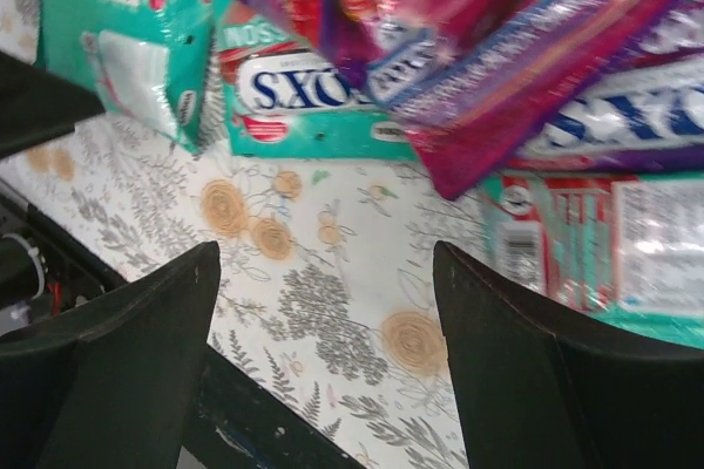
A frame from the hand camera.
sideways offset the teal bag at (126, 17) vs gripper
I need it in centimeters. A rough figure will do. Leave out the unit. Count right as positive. -12
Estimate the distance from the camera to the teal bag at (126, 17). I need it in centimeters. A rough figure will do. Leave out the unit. 27
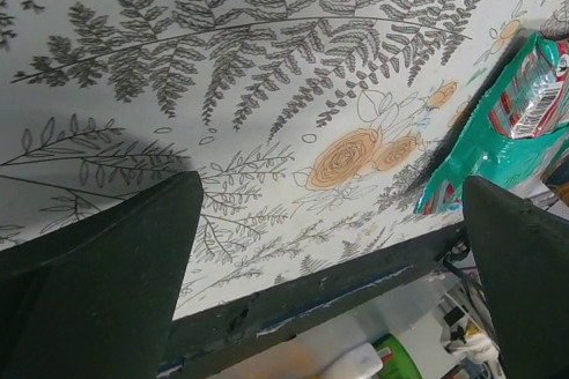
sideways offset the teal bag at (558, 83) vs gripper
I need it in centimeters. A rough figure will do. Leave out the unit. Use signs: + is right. 11
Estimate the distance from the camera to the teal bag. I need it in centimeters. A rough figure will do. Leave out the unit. 23
